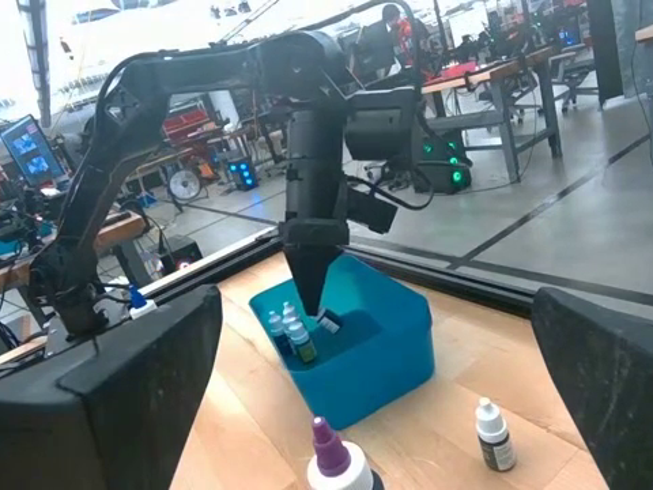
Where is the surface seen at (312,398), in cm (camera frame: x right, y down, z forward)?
(-1.1, 11.9, 34.2)

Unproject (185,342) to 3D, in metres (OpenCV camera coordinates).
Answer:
(-0.028, 0.019, 0.088)

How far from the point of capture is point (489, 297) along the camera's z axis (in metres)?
0.440

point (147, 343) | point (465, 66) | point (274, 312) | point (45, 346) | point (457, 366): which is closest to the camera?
point (147, 343)

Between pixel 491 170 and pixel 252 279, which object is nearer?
pixel 252 279

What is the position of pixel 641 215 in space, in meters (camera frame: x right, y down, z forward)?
(1.589, -0.148, 2.168)

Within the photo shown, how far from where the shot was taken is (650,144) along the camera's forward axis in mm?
2718

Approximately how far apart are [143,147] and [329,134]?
9.17 inches

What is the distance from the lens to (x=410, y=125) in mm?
404

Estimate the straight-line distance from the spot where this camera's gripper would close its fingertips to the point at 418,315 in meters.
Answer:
0.254

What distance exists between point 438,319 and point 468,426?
14.7cm

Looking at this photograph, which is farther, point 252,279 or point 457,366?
point 252,279

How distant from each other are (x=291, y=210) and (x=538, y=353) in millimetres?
255

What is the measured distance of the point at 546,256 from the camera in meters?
2.122

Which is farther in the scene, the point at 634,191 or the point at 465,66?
the point at 465,66

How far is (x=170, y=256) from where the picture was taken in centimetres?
260.0

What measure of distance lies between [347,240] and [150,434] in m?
0.309

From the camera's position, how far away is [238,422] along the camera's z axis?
40.5 cm

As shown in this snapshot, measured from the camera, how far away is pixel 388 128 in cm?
40.9

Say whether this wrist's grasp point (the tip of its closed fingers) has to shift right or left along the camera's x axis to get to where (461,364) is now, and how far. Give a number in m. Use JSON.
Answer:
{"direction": "right", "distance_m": 0.104}

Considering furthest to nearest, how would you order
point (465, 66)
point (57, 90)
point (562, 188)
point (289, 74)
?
point (57, 90) > point (465, 66) > point (562, 188) > point (289, 74)

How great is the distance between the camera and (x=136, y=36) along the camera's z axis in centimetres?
410.5

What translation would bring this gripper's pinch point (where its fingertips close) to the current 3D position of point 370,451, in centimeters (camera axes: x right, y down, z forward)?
(2.0, 13.4, 21.4)

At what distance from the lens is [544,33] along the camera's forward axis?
3.613m

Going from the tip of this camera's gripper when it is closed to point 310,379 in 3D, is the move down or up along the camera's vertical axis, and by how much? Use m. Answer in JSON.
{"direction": "down", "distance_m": 0.084}

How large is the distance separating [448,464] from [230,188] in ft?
16.485

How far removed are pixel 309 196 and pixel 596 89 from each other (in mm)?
4493
